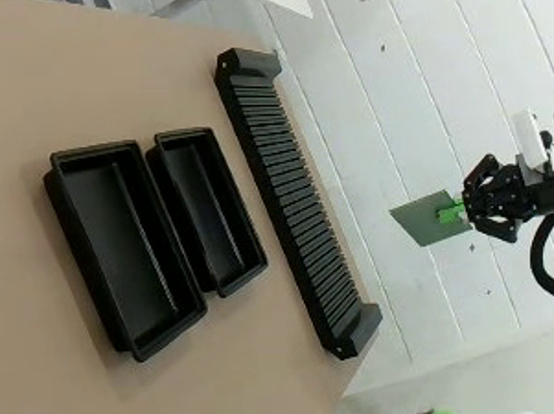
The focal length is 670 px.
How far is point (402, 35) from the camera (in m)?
2.07
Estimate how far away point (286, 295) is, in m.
0.91
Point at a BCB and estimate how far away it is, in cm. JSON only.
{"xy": [424, 219], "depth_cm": 84.3}
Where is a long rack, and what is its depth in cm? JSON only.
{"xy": [295, 197], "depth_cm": 100.2}
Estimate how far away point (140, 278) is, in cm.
63.0
